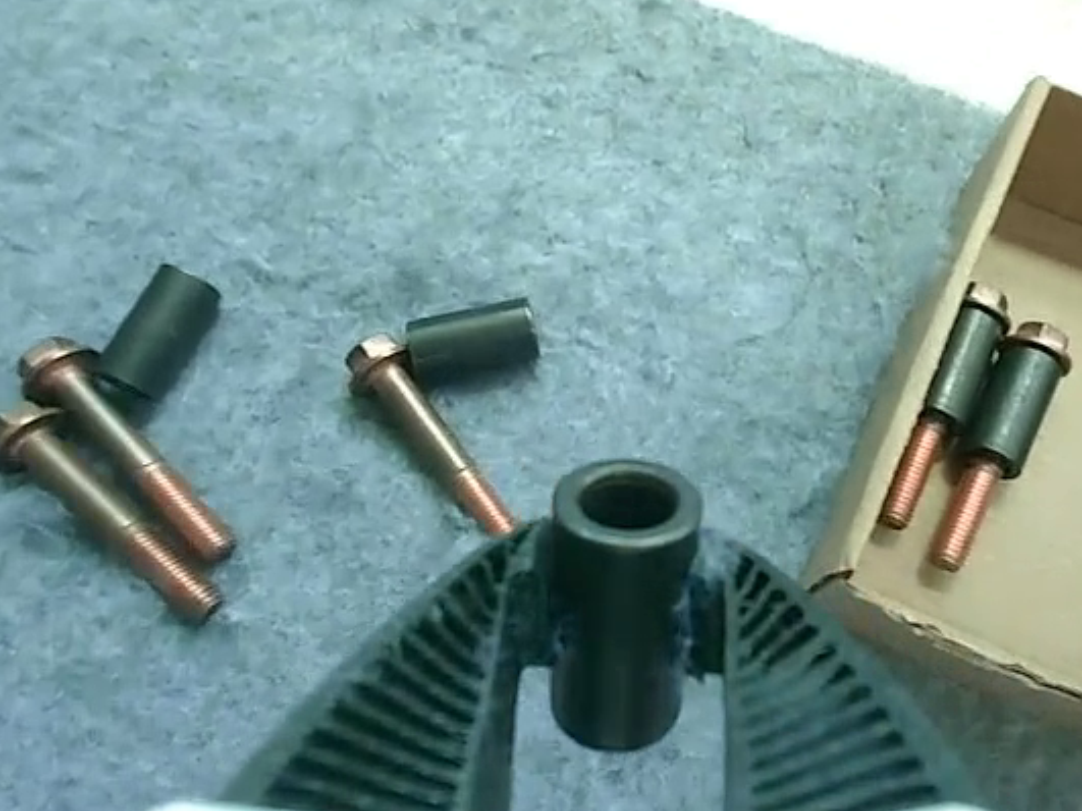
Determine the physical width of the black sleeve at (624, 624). Around 1.7 cm
